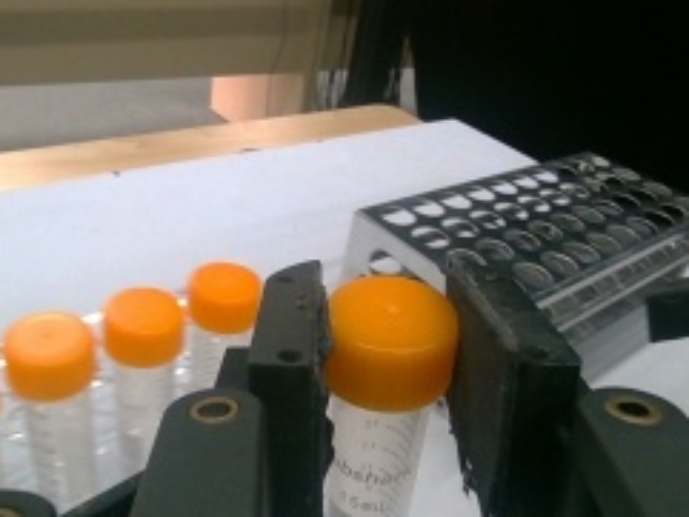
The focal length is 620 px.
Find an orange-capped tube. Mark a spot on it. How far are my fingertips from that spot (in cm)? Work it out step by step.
Where the fingertips would meet: at (375, 316), depth ≈ 11.2 cm
Orange-capped tube: at (50, 344), depth ≈ 14.3 cm
Forward = object depth - fingertip depth = 14.3 - 11.2 = 3.1 cm
Right of the fingertips ≈ -7.2 cm
Down from the fingertips ≈ 0.7 cm
Total distance = sqrt(forward^2 + right^2 + down^2) = sqrt(3.1^2 + (-7.2)^2 + 0.7^2) = 7.9 cm
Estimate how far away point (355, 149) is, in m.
0.578
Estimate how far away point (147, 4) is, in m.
1.524
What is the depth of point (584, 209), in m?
0.371
